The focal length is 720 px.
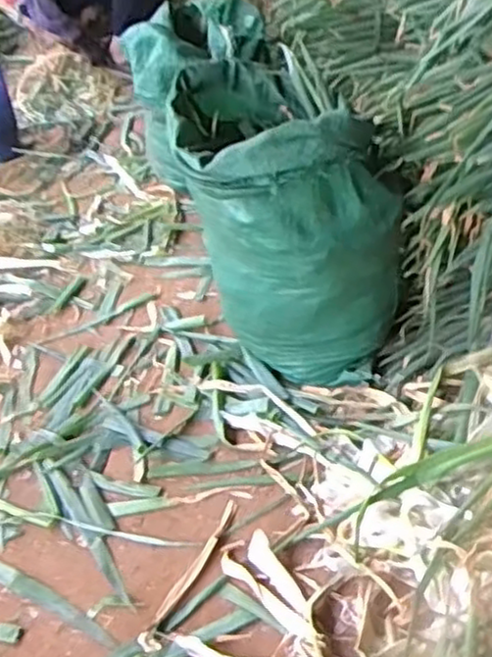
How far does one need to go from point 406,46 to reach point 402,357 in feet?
2.48

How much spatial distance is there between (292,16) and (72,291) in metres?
0.89

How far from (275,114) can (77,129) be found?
4.490 feet

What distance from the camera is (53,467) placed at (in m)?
1.46

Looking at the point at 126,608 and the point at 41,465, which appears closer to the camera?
the point at 126,608

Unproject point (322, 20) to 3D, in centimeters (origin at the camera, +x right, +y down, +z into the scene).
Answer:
(18.7, -71.7, 178.3)

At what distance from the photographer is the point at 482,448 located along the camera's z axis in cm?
115.9

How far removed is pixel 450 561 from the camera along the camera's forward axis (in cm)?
100.8

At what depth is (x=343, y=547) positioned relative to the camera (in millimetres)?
1157

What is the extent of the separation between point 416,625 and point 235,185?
0.73 meters

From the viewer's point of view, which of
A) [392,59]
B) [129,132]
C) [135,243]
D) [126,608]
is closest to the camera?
[126,608]

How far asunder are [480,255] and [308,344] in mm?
380

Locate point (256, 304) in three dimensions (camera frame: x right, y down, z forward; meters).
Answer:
(0.022, -0.044, 1.422)

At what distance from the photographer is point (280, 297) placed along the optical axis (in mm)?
1347

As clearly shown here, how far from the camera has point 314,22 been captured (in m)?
1.82

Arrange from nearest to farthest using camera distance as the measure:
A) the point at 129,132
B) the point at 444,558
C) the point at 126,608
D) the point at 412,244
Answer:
the point at 444,558 < the point at 126,608 < the point at 412,244 < the point at 129,132

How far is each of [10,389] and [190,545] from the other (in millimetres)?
653

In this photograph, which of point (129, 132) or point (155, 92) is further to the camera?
point (129, 132)

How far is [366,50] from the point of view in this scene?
5.749 ft

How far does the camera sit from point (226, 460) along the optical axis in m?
1.40

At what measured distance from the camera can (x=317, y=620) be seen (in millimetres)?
1068

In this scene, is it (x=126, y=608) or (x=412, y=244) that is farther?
(x=412, y=244)

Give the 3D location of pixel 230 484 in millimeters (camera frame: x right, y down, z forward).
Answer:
(-28, 297, 1348)
